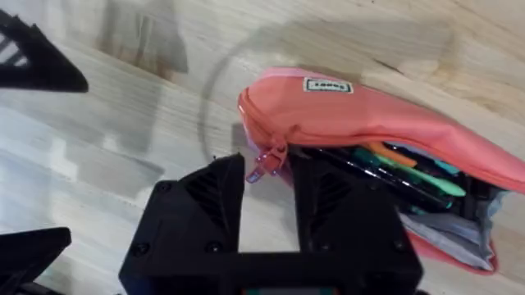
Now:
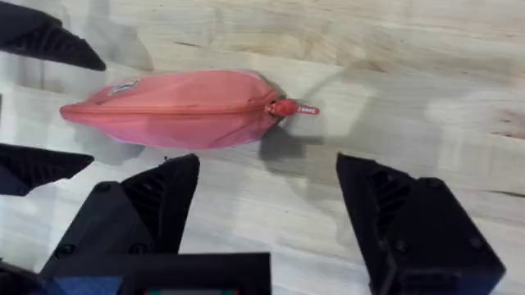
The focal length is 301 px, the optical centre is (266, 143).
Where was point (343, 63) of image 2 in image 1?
out of view
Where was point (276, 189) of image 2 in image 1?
[441, 268]
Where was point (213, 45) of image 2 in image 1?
[429, 80]
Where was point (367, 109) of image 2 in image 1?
out of view
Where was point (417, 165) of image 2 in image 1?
out of view
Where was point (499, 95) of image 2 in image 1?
out of view
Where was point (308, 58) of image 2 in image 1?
out of view
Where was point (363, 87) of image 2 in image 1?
out of view
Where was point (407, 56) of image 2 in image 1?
out of view
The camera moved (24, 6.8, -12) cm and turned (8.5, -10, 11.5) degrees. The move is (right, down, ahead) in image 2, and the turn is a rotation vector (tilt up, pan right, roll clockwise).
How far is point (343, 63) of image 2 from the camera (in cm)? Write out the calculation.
In image 1: out of view, so can't triangulate
Depth ~ 33.2 cm
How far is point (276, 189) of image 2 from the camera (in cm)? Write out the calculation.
In image 1: (441, 268)
Lens distortion: small
Corrected for the turn = (441, 268) rotated by (-8.5, 10, -11.5) degrees = (571, 294)
Disparity in x = 571 - 276 = 295 px
Pixels from centre = 571 - 266 = 305 px
Depth = (focal length * move right - pixels from centre * move ahead) / disparity = (301 * 24 - 305 * (-12)) / 295 = (7224 - (-3660)) / 295 = 10884 / 295 = 36.9 cm
